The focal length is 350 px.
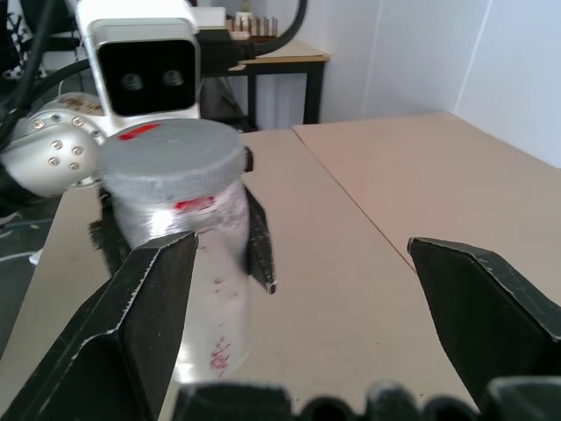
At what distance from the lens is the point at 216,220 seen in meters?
0.122

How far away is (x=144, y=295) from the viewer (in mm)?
65

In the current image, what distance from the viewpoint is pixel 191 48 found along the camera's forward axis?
149mm

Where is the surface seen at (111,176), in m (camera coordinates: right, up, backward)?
(-0.052, 0.011, -0.107)

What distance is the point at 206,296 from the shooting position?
13.7cm

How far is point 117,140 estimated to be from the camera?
0.127m

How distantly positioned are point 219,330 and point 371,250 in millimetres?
287

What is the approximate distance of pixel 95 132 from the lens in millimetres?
217

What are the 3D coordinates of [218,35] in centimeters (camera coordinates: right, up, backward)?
(-2.8, 8.4, -16.3)

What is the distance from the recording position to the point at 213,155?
11.5 cm

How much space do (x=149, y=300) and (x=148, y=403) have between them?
19mm

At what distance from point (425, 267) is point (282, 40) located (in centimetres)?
13.7

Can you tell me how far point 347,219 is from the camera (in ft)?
1.480

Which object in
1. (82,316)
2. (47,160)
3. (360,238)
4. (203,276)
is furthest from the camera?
(360,238)

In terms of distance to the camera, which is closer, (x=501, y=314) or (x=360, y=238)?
(x=501, y=314)

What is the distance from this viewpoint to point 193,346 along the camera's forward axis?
0.490 feet

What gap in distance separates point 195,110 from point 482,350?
0.515 feet

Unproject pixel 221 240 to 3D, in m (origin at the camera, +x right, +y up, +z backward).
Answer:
(-0.021, -0.011, -0.127)

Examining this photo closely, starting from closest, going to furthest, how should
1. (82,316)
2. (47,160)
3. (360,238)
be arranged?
(82,316)
(47,160)
(360,238)

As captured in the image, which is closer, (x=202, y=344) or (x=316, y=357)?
(x=202, y=344)

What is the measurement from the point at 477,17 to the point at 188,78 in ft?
2.585

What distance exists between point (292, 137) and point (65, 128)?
0.498m

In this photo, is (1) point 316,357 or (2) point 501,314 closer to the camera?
(2) point 501,314
